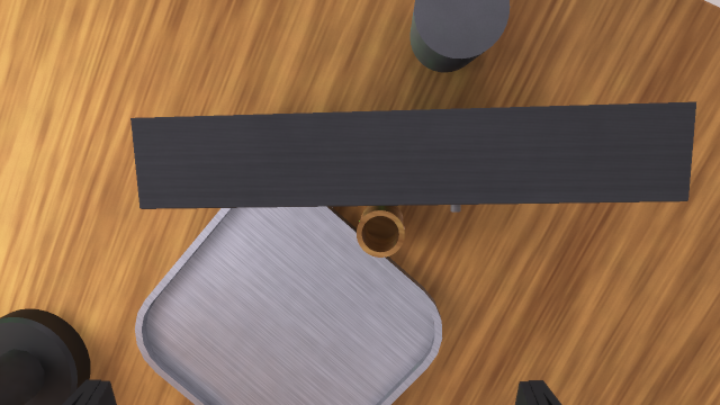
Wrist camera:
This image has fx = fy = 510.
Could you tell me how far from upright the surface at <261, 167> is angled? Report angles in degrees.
90°
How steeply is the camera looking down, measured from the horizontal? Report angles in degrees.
79°
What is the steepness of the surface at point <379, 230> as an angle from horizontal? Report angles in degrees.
0°
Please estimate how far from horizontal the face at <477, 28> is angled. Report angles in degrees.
0°
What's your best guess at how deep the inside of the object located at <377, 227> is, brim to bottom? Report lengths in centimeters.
3 cm
